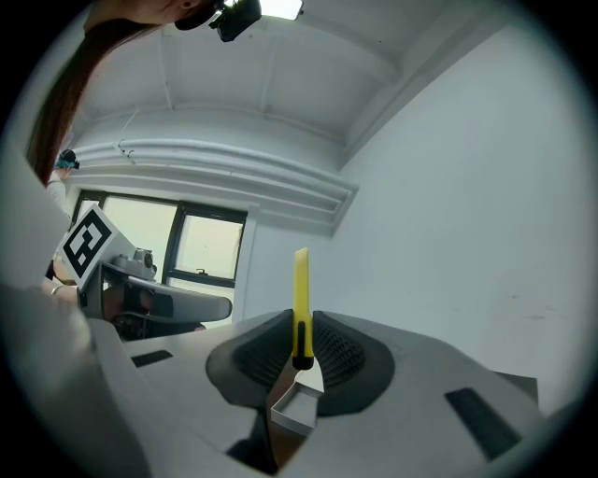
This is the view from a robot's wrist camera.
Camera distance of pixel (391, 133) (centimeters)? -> about 101.4 cm
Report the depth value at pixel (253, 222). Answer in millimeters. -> about 1620 mm
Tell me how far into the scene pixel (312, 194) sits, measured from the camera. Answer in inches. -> about 70.2 in
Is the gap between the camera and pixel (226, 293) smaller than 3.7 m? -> yes
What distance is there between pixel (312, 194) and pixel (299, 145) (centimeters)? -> about 84.9 cm
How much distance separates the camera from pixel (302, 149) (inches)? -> about 73.7 in
